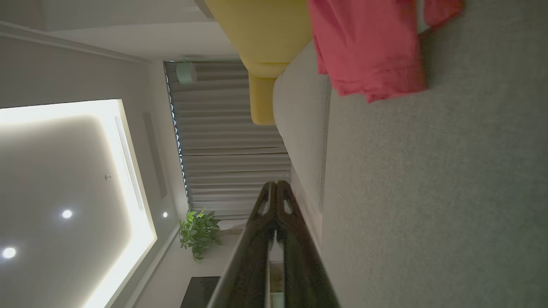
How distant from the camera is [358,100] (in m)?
0.244

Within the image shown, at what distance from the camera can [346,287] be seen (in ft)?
0.954

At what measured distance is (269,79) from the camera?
8.403 ft

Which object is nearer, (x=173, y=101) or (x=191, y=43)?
(x=191, y=43)

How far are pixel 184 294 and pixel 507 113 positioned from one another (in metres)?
3.372

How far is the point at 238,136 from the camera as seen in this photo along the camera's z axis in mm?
3696

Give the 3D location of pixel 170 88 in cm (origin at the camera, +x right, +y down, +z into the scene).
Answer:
(-168.3, -133.5, 338.9)

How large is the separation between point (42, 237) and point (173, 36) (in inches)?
86.24

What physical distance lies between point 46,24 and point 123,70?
4.201ft

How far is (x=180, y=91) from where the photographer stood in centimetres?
341.1

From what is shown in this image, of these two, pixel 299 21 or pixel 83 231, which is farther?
pixel 83 231

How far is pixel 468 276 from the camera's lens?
0.386 ft

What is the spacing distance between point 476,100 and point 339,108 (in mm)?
212

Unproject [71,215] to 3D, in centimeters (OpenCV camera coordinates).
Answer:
(-212.0, 47.0, 212.5)

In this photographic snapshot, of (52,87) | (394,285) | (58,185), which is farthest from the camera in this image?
(58,185)

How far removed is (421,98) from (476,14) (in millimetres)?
53

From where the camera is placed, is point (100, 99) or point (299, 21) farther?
point (100, 99)

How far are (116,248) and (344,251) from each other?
3.428 m

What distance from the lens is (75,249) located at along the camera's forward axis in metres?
2.149

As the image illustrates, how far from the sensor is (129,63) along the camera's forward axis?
279.5 centimetres

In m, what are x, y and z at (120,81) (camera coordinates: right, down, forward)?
(-1.982, -1.152, 2.662)

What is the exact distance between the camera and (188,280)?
2.936 m

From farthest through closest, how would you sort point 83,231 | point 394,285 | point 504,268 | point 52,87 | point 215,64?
point 215,64, point 83,231, point 52,87, point 394,285, point 504,268
